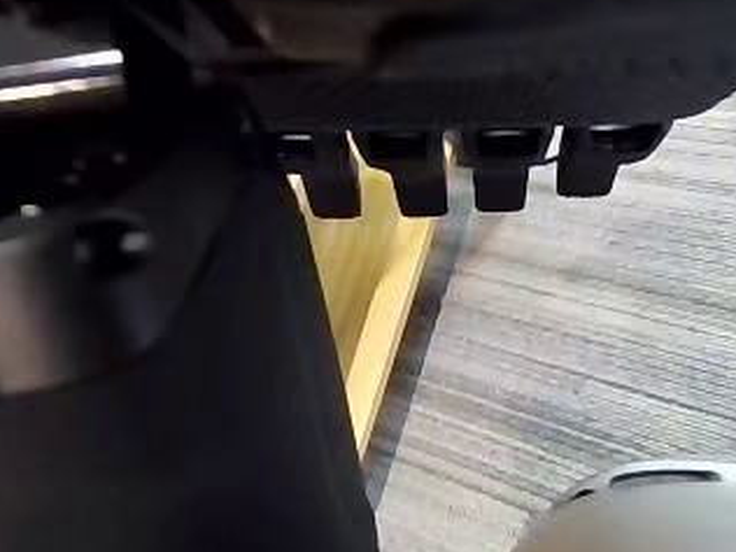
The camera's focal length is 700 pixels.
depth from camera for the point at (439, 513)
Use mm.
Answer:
Approx. 590 mm.
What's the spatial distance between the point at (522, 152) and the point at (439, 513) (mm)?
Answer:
Approx. 542 mm.
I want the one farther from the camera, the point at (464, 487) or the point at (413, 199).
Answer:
The point at (464, 487).
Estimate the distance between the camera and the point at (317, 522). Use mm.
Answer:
Approx. 61 mm.
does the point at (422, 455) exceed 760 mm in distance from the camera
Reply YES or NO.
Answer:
NO.
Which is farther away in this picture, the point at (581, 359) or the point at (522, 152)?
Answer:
The point at (581, 359).
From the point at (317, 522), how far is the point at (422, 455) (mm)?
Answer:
Approx. 568 mm.
